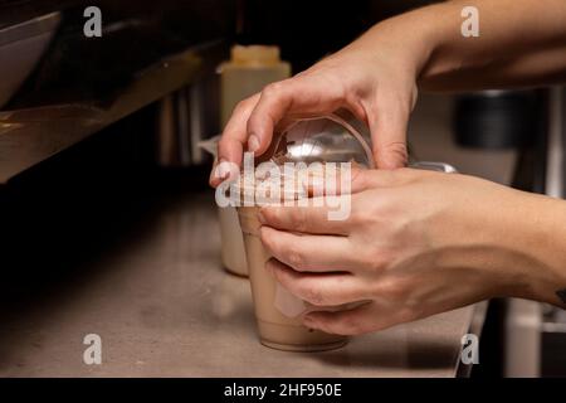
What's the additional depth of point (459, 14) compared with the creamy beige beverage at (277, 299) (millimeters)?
152
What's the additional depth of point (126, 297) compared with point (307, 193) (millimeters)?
182
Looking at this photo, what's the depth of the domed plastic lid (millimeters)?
1028
